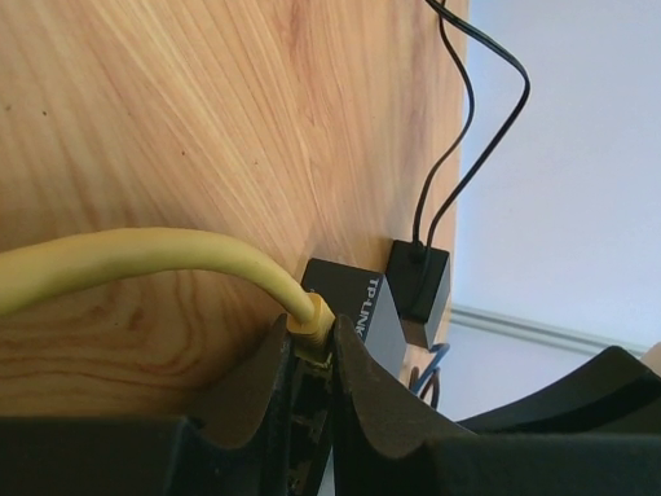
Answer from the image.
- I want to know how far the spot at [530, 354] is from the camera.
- roughly 35.8in
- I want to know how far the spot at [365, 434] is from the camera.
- roughly 2.7in
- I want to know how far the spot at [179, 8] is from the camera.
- roughly 3.3in
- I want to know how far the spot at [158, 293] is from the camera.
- roughly 3.7in
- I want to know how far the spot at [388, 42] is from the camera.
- roughly 8.1in
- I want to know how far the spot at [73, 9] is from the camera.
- roughly 2.5in
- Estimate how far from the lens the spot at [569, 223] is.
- roughly 23.2in
